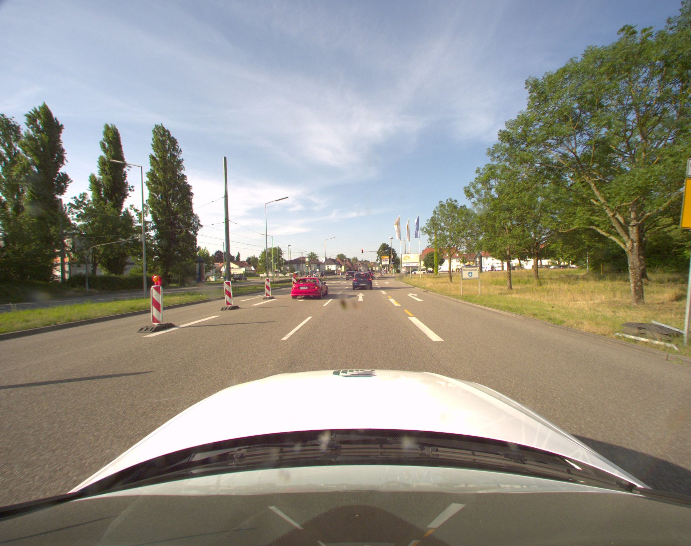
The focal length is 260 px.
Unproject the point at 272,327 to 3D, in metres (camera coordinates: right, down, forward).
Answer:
(-2.16, 1.53, 7.18)

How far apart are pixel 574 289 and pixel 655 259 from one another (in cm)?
2453

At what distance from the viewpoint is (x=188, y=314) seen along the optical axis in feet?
31.6

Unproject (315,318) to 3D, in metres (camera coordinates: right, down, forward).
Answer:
(-1.13, 1.52, 8.47)

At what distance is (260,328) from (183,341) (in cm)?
175

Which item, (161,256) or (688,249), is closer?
(688,249)

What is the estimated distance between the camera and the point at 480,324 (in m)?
7.33

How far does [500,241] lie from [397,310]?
10.0 meters

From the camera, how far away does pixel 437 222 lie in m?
29.7

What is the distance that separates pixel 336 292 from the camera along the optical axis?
64.4 feet

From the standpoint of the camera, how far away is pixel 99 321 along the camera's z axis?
329 inches

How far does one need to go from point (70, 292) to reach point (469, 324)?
3438cm

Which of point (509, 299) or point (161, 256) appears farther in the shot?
point (161, 256)

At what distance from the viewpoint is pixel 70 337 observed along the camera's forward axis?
250 inches

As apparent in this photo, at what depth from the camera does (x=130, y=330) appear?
699 centimetres

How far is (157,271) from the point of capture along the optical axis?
171 ft

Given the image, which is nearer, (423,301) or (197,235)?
(423,301)

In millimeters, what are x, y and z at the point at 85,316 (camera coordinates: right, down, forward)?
(-8451, 1414, 8259)

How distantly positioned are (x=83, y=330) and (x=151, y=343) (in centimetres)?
328

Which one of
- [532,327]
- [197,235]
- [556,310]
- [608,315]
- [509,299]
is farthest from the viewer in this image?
[197,235]

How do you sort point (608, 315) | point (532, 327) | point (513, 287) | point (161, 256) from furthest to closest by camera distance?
point (161, 256) > point (513, 287) > point (608, 315) > point (532, 327)

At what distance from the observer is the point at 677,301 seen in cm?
948

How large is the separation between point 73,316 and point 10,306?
1531cm
